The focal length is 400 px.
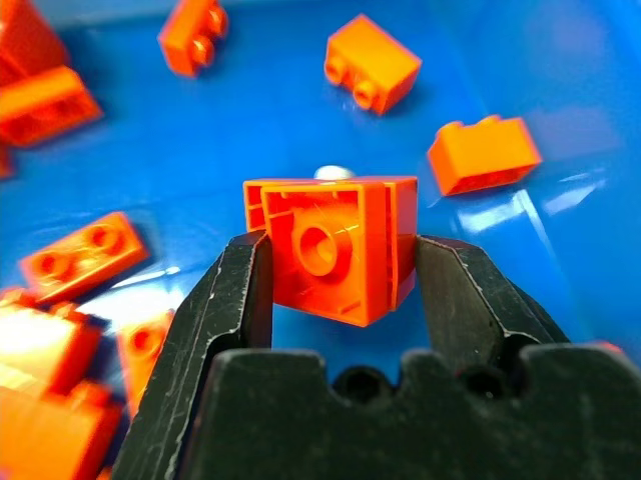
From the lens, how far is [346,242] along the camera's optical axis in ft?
0.334

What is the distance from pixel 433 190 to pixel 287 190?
7.4cm

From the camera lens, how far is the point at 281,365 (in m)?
0.057

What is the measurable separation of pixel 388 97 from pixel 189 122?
8.0 cm

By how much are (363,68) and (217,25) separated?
0.064 meters

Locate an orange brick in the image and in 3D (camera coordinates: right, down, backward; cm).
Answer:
[335,244], at (0.5, 0.1, -9.9)

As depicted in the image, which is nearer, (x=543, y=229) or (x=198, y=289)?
(x=198, y=289)

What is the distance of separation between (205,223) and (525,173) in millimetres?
121

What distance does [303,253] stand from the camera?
0.107 meters

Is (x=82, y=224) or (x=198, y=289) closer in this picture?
(x=198, y=289)

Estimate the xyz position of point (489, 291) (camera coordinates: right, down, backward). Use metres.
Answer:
(0.032, 0.010, -0.073)

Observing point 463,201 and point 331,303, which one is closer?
point 331,303

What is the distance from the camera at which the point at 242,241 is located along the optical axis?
0.103 meters

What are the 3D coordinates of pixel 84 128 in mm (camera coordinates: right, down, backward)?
(-90, -43, -152)

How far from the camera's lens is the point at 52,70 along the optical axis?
14.7 centimetres

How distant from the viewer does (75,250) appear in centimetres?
12.2

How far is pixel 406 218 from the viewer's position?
0.110 meters

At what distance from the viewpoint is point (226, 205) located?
145 millimetres
